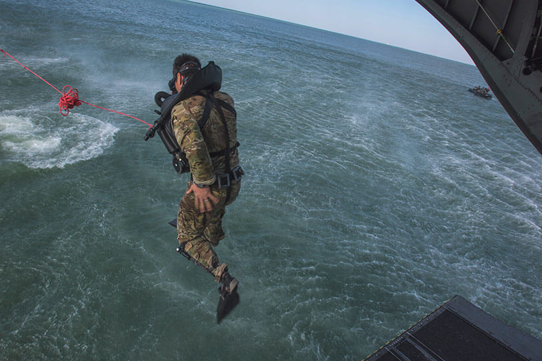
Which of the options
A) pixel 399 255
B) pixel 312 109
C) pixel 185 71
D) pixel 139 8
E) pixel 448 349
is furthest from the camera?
pixel 139 8

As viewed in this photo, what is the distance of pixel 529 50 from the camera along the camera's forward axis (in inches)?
202

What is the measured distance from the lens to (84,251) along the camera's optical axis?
24.2 feet

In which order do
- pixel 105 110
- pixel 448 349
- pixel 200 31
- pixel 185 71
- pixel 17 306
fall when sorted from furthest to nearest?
1. pixel 200 31
2. pixel 105 110
3. pixel 17 306
4. pixel 448 349
5. pixel 185 71

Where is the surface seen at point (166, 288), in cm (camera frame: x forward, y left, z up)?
(689, 228, -235)

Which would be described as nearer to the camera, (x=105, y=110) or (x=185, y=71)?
(x=185, y=71)

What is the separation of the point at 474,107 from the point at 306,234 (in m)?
36.6

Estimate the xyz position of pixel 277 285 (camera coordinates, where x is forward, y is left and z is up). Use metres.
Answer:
(7.42, -0.15, -2.45)

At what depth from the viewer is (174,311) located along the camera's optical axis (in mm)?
6480

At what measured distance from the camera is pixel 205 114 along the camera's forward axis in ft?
12.7

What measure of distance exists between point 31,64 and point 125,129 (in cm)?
1090

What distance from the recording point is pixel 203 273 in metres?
7.43

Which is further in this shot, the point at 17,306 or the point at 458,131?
the point at 458,131

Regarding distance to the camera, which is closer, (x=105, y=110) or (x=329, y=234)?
(x=329, y=234)

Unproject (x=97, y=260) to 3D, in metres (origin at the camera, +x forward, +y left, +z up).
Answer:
(7.22, 3.98, -1.84)

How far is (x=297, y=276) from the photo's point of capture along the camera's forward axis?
7.73 m

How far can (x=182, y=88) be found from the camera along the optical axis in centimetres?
382

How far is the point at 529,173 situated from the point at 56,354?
71.5ft

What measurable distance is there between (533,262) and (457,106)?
96.2 ft

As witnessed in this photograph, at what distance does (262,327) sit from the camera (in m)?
6.52

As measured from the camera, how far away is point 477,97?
45092mm

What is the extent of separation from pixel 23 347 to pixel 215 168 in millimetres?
4980

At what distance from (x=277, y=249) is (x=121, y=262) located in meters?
3.77
